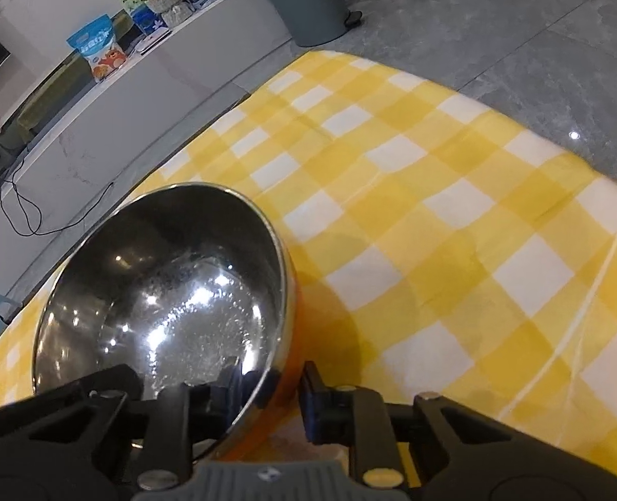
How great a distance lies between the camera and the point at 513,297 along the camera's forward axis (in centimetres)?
15.3

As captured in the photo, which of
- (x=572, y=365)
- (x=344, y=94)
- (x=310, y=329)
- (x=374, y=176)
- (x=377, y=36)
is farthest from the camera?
(x=377, y=36)

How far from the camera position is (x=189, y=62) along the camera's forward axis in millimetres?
1292

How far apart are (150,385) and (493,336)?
0.506 ft

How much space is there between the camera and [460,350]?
151 mm

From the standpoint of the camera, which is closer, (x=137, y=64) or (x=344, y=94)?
(x=344, y=94)

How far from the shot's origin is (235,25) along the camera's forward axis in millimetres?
1280

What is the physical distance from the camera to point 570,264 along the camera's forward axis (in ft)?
0.483

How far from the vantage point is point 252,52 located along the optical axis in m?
1.376

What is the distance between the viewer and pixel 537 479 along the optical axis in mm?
51

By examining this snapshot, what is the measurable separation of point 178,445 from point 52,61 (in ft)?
5.719

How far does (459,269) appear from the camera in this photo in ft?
0.563

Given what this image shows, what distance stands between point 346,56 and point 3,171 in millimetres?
1701

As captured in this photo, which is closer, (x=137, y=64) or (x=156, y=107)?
(x=137, y=64)

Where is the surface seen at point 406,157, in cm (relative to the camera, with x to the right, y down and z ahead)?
(6.0, -5.6, 22.5)

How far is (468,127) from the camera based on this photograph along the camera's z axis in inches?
8.57

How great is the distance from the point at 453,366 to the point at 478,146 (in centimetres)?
12.9

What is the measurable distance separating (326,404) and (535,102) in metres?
0.922

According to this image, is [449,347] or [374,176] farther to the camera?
[374,176]

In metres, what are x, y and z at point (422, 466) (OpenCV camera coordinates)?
(0.027, 0.048, 0.075)

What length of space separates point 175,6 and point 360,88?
1.367 m

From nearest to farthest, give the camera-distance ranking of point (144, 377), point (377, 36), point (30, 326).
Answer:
point (144, 377), point (30, 326), point (377, 36)

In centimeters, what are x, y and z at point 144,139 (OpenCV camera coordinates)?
(-63.5, -44.9, 137.8)
